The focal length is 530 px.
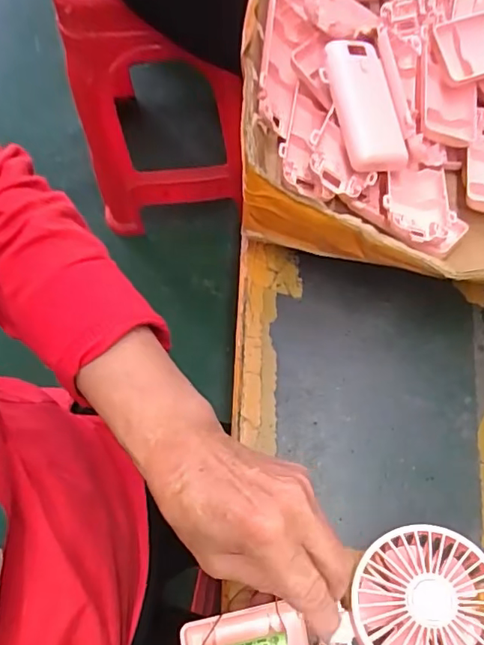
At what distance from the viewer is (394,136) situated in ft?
1.288

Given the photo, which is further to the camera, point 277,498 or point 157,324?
point 157,324

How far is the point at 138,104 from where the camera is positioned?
1368mm

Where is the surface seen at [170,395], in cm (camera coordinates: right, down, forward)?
(-3.6, 4.6, 29.3)

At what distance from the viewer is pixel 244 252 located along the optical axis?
16.57 inches

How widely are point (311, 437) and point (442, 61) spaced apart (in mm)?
288

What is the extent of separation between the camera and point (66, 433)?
16.36 inches

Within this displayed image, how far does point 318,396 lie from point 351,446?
4.2 cm

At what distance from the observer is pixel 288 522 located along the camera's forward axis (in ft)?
0.792

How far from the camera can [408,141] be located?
39.9 cm

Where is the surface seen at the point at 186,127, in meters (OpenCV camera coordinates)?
(-0.108, -0.416, 1.410)

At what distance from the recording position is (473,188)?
39.7cm

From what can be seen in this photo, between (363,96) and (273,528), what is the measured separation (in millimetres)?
310

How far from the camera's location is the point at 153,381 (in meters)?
0.295

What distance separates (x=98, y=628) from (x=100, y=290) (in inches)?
8.49

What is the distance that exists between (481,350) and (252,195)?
0.194 meters

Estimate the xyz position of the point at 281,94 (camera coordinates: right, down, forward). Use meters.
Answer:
(0.037, -0.163, 0.461)

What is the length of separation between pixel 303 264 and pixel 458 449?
0.179m

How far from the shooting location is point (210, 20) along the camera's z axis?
0.979m
